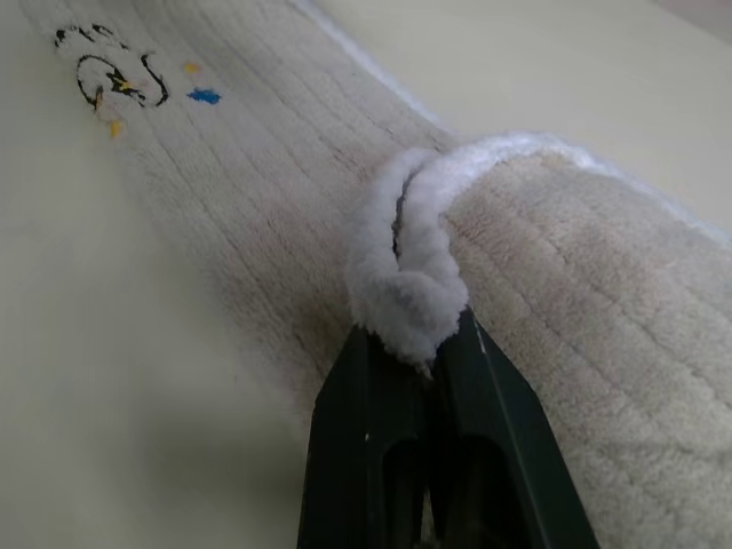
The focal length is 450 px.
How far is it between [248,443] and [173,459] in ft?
0.051

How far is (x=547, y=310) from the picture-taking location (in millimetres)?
84

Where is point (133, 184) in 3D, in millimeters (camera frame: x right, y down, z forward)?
(-62, -25, 123)

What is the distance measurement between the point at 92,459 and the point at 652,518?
100 mm

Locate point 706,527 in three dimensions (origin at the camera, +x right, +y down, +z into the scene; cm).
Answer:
(4.9, 3.6, 6.3)

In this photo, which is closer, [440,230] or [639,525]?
[639,525]

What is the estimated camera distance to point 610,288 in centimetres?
8.4

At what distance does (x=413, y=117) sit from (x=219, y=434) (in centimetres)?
11.2

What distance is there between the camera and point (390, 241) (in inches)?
3.53

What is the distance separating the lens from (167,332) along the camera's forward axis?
0.335 feet

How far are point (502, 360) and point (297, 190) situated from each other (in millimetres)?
76

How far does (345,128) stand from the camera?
0.140m

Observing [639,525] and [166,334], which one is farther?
[166,334]

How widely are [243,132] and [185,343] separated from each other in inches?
2.73

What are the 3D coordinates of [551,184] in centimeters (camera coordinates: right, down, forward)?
(4.4, -2.1, 10.5)

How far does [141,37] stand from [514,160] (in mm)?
139

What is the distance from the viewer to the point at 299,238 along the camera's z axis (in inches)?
4.35

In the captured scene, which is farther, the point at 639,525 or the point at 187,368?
the point at 187,368

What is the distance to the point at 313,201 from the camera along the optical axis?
118mm

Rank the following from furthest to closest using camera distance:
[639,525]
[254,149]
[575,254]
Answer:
[254,149] > [575,254] > [639,525]

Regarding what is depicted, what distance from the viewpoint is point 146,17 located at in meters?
0.168

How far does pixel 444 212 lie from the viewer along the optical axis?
0.099 m

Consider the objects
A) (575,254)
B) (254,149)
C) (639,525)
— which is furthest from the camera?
(254,149)
